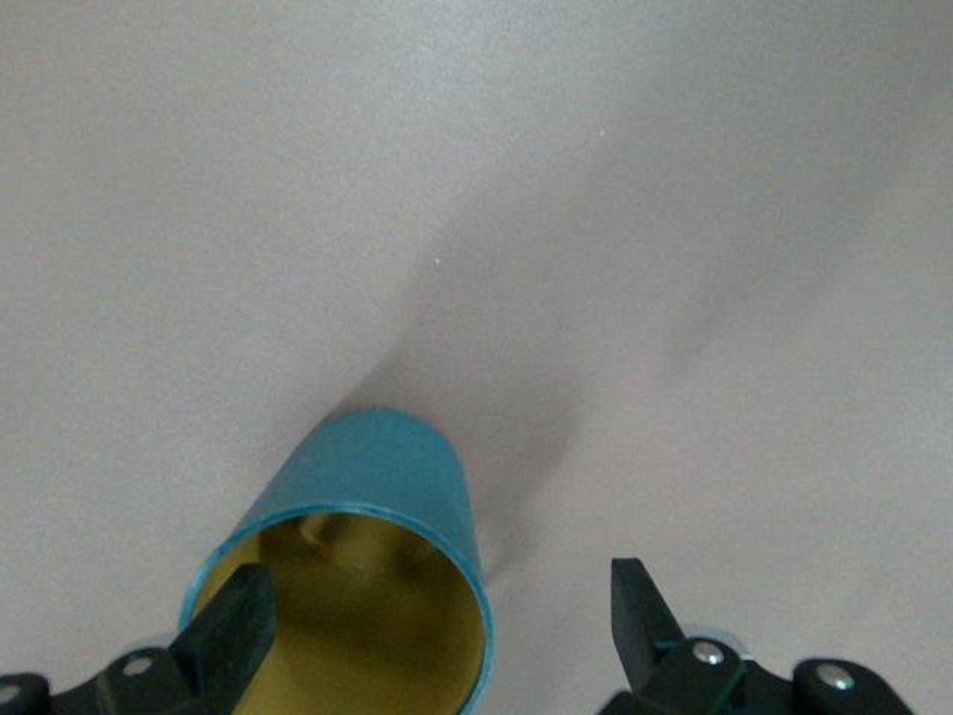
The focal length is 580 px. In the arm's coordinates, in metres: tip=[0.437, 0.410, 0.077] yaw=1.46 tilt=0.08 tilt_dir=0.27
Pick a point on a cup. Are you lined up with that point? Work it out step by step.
Cup: at (362, 532)
Spot straight below the gripper: (446, 466)
Error right in the picture: about -0.035 m
Error up in the picture: about -0.025 m
Picture right, in the arm's axes = (cos(yaw), sin(yaw)) = (cos(1.46), sin(1.46)) = (0.111, 0.994)
Picture up, in the arm's axes = (-sin(yaw), cos(yaw)) = (-0.994, 0.111)
Move = error right * picture right + error up * picture up = -0.035 * (0.111, 0.994) + (-0.025) * (-0.994, 0.111) = (0.021, -0.038) m
New position = tip + move = (0.437, 0.410) + (0.021, -0.038) = (0.458, 0.372) m
Distance to move = sqrt(0.021^2 + (-0.038)^2) = 0.043 m
Lined up (within 0.02 m)? 0.043 >= 0.02, so no
